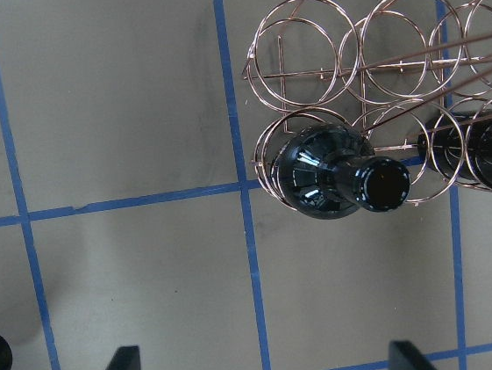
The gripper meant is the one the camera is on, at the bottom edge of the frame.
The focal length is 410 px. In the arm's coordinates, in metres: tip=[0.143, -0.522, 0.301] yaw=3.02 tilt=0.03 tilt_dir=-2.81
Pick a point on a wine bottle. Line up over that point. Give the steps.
Wine bottle: pixel (328, 171)
Spot straight below the gripper: (235, 233)
Gap right in the image ~ 0.053 m
Gap up in the image ~ 0.070 m
Image right, in the arm's axes = (cos(yaw), sin(yaw)) = (cos(3.02), sin(3.02)) = (-0.993, 0.121)
Image up, in the arm's axes = (-sin(yaw), cos(yaw)) = (-0.121, -0.993)
Move = gap right * image right + gap up * image up = 0.053 * (-0.993, 0.121) + 0.070 * (-0.121, -0.993) = (-0.061, -0.063) m
New position = tip + move = (0.143, -0.522) + (-0.061, -0.063) = (0.082, -0.585) m
Distance to move = sqrt((-0.061)**2 + (-0.063)**2) = 0.088 m
Already lined up (within 0.02 m)? 0.088 >= 0.02, so no
